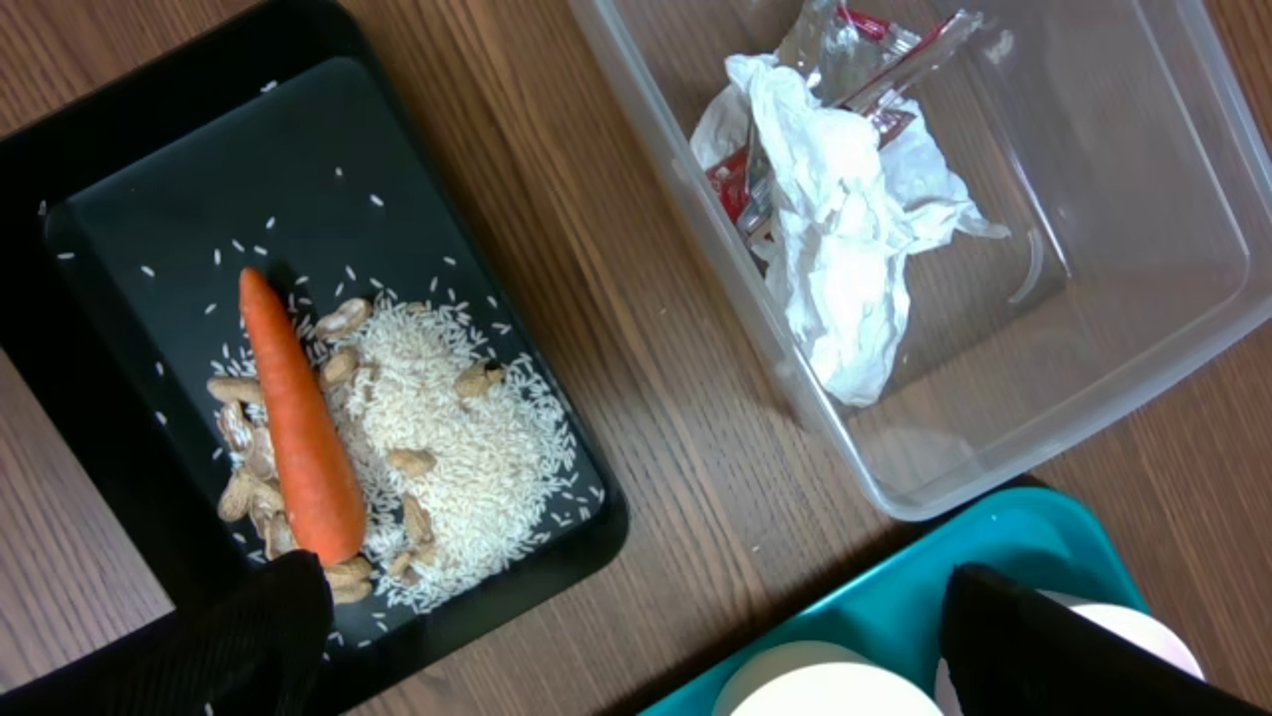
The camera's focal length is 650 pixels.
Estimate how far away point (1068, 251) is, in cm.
31.9
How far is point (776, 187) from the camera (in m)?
0.25
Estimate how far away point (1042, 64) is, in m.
0.29
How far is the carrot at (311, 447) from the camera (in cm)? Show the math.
True size ≈ 12.2 cm
Edge pixels: (277, 296), (337, 562)
Size in the image = sqrt((337 - 277)^2 + (562 - 296)^2) = 273 px
Distance from the camera = focal length * true size / size in the image = 650 * 12.2 / 273 = 29.0 cm
